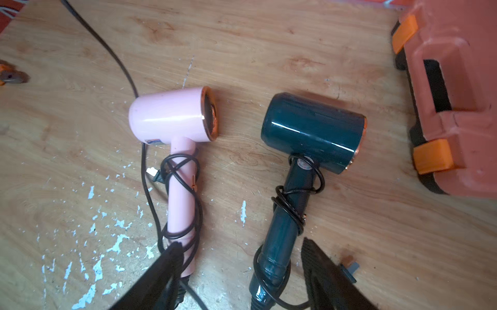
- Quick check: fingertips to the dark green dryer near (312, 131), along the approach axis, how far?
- About 11.4 cm, forward only.
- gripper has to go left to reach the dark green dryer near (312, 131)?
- No
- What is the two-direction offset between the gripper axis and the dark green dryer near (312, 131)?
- Move 7.3 cm right and 2.3 cm up.
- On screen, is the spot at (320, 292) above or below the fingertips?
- In the photo, the spot at (320, 292) is below the fingertips.
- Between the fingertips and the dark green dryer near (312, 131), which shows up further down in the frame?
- In the frame, the fingertips appear further down.
